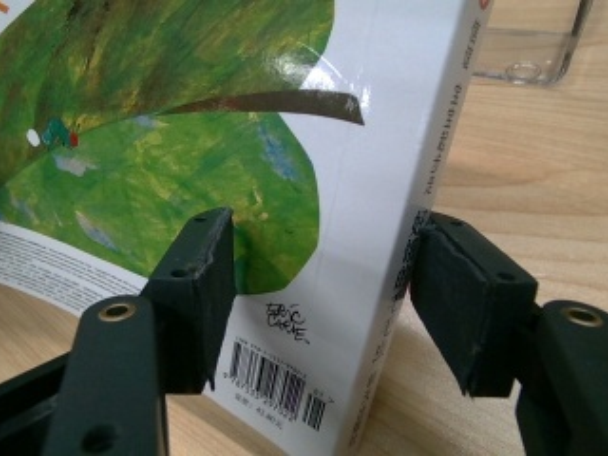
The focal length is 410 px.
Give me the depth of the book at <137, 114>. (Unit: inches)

It's roughly 4.1 in from the lens.

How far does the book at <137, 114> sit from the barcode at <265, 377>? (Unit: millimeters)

About 73 mm apart.

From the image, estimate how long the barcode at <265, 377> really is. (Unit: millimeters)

Roughly 21 mm at its longest.

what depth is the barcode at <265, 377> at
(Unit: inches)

About 4.0 in.

